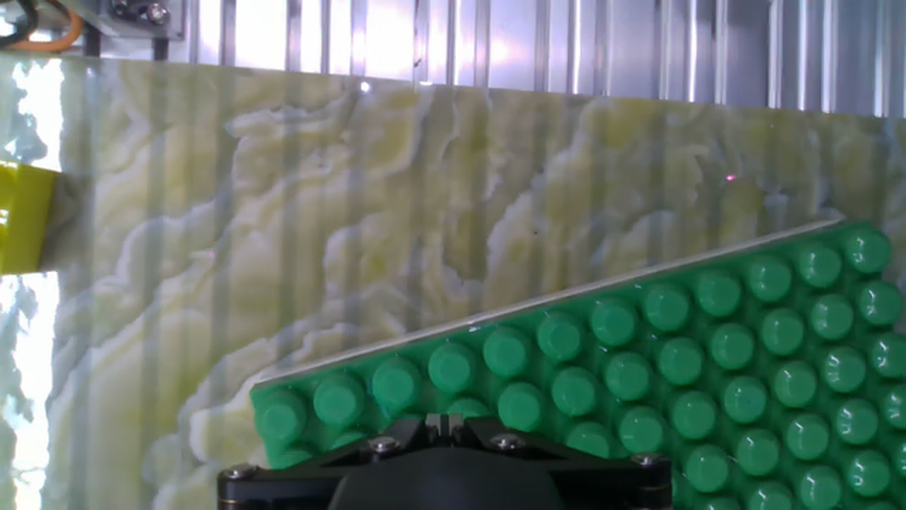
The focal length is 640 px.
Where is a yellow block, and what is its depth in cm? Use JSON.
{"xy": [26, 182], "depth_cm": 35.6}
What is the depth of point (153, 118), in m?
0.392
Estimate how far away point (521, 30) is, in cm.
42.0
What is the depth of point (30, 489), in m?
0.385
